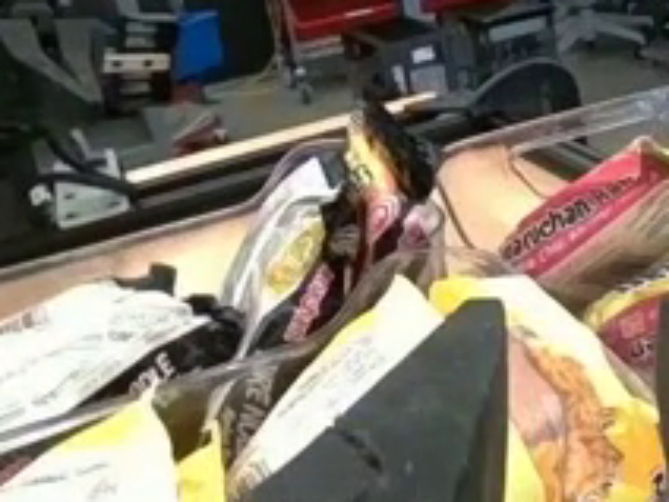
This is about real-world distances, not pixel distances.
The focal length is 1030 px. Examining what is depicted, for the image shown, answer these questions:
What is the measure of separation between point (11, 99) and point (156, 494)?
33.5cm

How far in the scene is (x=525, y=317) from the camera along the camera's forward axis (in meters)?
0.285

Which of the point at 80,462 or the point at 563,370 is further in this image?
the point at 80,462

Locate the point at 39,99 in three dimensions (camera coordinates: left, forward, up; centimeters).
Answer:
(15.2, 56.0, 8.1)

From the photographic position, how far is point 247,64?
4.818m

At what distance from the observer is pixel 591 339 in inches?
10.52

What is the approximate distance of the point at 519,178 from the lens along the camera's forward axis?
709mm

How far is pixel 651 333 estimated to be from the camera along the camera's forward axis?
0.333 m

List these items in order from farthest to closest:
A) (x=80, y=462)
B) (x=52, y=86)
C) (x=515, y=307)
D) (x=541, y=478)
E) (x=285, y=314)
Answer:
(x=52, y=86)
(x=285, y=314)
(x=80, y=462)
(x=515, y=307)
(x=541, y=478)

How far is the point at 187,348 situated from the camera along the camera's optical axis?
1.342ft

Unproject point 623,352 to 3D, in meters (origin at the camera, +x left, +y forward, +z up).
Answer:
(-0.097, 0.336, -0.034)

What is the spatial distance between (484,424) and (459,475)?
10 mm

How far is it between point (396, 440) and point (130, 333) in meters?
0.380

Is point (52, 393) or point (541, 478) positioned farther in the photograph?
point (52, 393)

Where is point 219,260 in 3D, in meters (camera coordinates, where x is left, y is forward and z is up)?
(0.072, 0.696, -0.005)

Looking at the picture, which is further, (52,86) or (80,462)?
(52,86)

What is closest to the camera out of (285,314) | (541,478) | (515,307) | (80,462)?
(541,478)

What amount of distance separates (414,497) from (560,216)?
0.345 meters

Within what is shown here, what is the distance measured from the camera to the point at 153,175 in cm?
83.8

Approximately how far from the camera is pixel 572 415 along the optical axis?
0.815 feet

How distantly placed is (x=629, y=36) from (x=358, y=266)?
161.57 inches

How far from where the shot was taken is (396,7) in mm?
3477

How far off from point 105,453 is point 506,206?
40.1 centimetres
